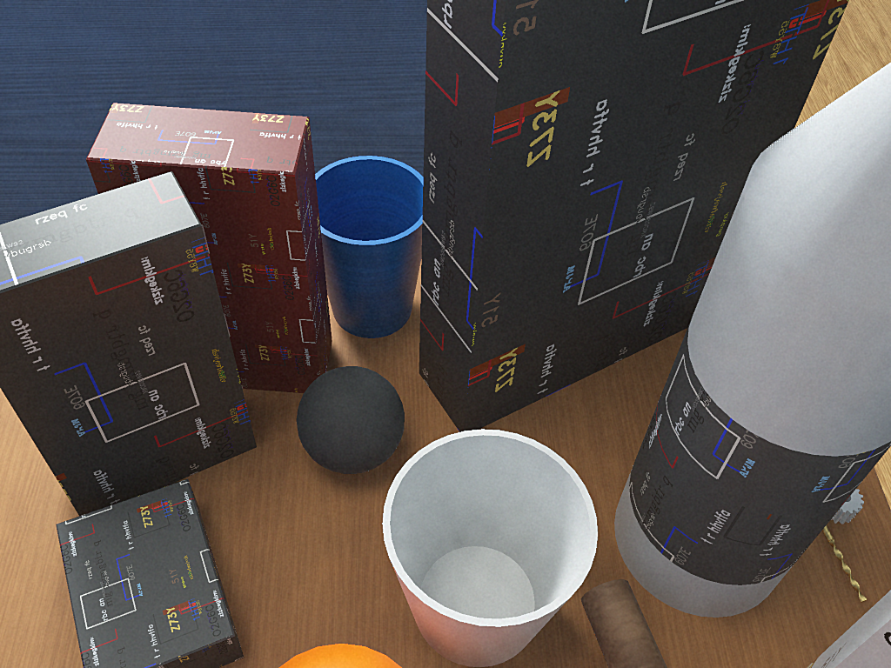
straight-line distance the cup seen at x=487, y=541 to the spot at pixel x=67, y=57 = 25in
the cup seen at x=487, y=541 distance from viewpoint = 18in
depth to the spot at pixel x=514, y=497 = 17in
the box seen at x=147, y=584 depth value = 16in
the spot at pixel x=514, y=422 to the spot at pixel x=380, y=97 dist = 18in
